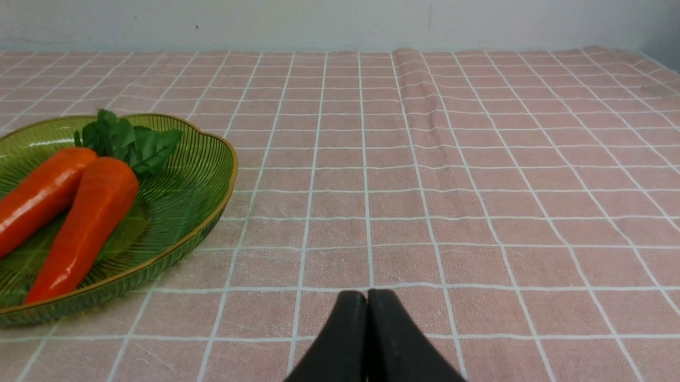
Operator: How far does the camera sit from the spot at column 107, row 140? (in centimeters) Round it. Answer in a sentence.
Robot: Relative to the camera, the spot at column 107, row 140 sits at a depth of 38 centimeters.
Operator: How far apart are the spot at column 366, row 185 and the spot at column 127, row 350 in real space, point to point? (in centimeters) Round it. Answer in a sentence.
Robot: The estimated distance from the spot at column 127, row 350 to the spot at column 366, row 185 is 22 centimeters.
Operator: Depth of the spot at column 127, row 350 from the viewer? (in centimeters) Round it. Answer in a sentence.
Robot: The spot at column 127, row 350 sits 27 centimeters from the camera.
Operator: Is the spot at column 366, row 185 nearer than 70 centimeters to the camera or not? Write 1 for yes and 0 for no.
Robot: 1
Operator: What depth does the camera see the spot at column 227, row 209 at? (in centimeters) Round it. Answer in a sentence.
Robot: The distance between the lens and the spot at column 227, row 209 is 38 centimeters.
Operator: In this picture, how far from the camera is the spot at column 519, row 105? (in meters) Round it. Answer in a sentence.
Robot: The distance between the lens and the spot at column 519, row 105 is 0.55 meters.
